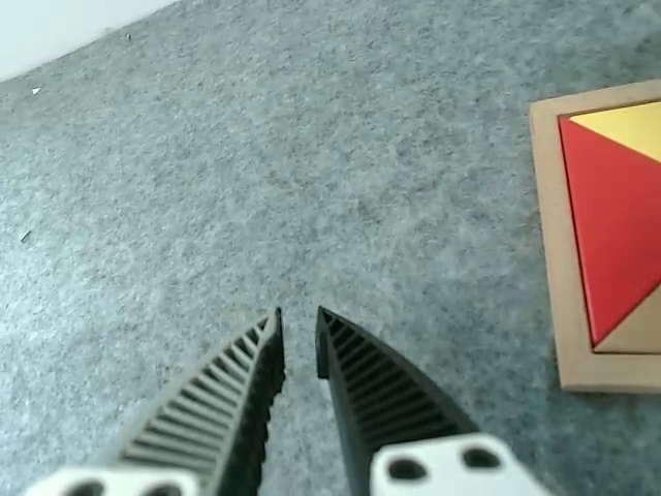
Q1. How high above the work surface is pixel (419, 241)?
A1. 0.0 cm

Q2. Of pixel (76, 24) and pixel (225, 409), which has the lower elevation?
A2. pixel (76, 24)

